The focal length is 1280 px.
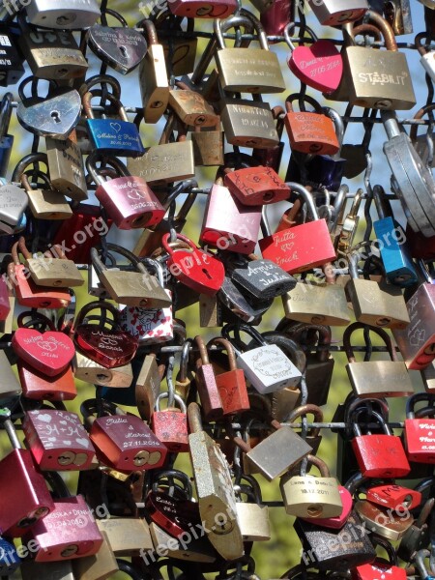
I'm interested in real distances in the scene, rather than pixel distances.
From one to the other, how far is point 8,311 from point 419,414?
3.11 ft

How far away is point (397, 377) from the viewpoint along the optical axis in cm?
272

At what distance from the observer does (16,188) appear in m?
2.50

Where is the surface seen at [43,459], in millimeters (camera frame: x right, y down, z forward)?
(-315, 306, 2309)

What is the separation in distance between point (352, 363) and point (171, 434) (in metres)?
0.45

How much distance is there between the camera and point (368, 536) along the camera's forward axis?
104 inches

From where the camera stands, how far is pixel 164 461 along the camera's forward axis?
2.64m

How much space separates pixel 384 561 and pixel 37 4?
1351mm

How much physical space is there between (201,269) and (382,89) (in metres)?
0.65

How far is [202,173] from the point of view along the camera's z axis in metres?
3.95

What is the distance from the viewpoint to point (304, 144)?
2795mm

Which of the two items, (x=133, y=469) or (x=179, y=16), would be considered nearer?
(x=133, y=469)

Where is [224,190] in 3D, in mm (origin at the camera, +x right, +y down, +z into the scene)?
(15, -210, 2713)

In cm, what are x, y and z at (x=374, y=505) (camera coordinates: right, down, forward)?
(33, 45, 266)

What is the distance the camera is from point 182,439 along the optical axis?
251cm

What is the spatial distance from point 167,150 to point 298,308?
1.43 ft

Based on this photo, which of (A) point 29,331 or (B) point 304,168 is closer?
(A) point 29,331

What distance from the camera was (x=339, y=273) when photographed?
282cm

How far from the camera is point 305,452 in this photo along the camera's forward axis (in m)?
2.52

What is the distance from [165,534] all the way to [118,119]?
0.88m
